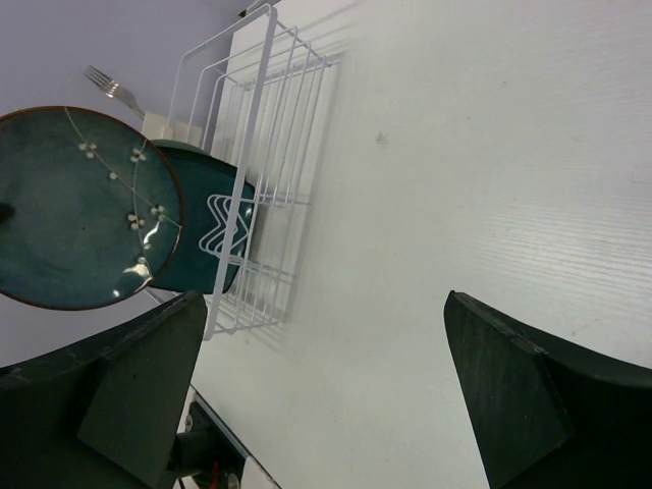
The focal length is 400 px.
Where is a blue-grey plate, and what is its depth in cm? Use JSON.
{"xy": [94, 228], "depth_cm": 43.6}
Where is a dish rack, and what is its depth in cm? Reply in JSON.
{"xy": [279, 127], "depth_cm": 61.5}
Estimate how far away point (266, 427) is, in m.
0.535
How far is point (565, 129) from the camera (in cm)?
29.8
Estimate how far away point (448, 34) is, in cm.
39.5
